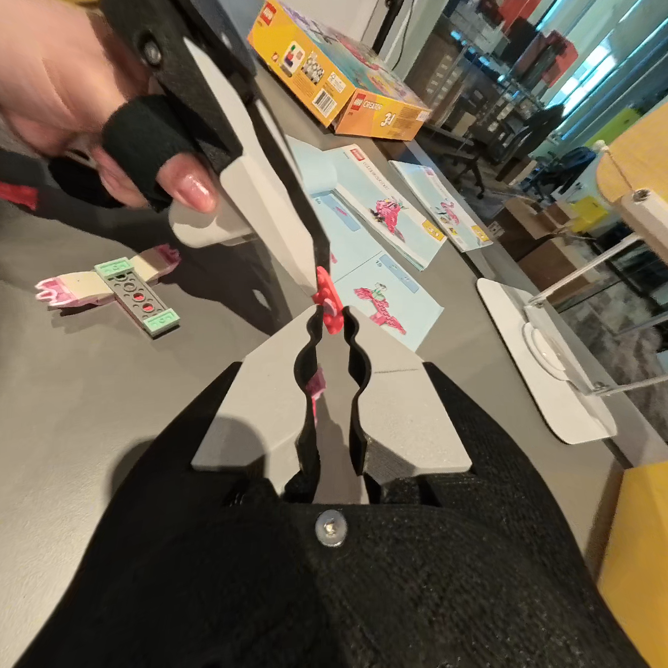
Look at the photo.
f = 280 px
In the real scene, the yellow-orange lego box at [336, 76] and pixel [605, 324] are separated by 4.01 m, point to point.
From the viewpoint of this photo, the yellow-orange lego box at [336, 76] is 0.38 m away.
Of pixel [231, 431] and pixel [404, 67], nearest the camera position is pixel [231, 431].
Given pixel [25, 517] and pixel [605, 324], the farther one from the lens is pixel [605, 324].
